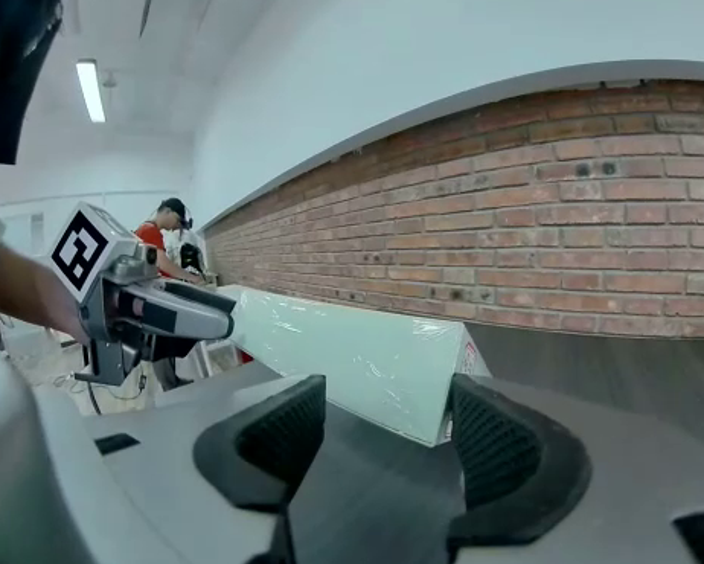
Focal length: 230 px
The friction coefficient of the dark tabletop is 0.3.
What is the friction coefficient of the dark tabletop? The dark tabletop's friction coefficient is 0.3.
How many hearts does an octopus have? Three hearts.
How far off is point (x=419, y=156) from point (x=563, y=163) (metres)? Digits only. 0.460
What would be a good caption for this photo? Two grippers at work around a long pale package beside a brick wall.
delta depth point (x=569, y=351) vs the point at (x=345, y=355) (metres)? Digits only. 0.281
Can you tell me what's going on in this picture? A gripper with black fingers faces a long, pale, plastic-wrapped box on a dark surface beside a brick wall, with another gripper device on the left and a person working in the background.
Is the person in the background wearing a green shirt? No, it's red.
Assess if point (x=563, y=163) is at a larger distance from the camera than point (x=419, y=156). Nope.
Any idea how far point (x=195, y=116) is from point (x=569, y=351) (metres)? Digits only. 4.782
